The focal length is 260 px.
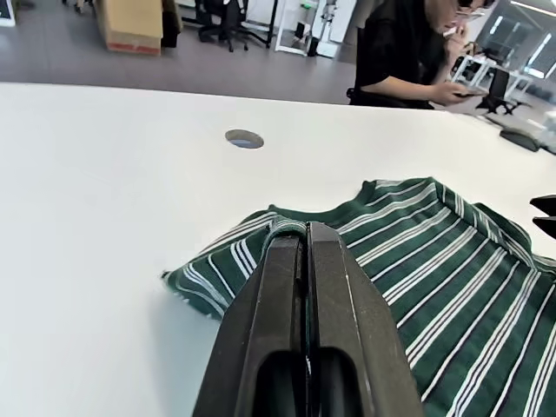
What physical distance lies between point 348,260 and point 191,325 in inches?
5.83

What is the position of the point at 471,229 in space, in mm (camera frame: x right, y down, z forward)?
(234, 8, 333)

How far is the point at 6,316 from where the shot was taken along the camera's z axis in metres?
0.155

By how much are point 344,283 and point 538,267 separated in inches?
14.83

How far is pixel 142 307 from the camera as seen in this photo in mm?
181

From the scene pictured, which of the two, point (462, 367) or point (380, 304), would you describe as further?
point (462, 367)

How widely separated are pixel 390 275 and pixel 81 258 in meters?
0.251

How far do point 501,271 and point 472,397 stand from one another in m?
0.168

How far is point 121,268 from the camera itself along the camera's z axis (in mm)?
198

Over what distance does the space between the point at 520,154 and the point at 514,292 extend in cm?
67.4

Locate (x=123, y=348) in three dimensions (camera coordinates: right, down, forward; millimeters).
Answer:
(-98, 76, 160)

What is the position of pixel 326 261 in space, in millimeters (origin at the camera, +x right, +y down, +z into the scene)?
(11, 10, 69)

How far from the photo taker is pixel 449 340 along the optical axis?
206 mm

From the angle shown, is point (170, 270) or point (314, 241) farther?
point (170, 270)

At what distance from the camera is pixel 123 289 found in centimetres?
18.7

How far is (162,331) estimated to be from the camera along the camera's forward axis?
0.173 m

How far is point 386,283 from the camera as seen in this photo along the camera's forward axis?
23.0 centimetres

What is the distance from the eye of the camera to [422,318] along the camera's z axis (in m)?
0.214

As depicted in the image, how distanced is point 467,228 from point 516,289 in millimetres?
87

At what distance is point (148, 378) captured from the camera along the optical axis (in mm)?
153

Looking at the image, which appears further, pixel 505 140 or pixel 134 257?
pixel 505 140

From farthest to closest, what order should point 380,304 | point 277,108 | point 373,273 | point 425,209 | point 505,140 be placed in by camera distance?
point 505,140
point 277,108
point 425,209
point 373,273
point 380,304

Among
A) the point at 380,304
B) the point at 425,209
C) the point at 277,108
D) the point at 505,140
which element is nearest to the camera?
the point at 380,304
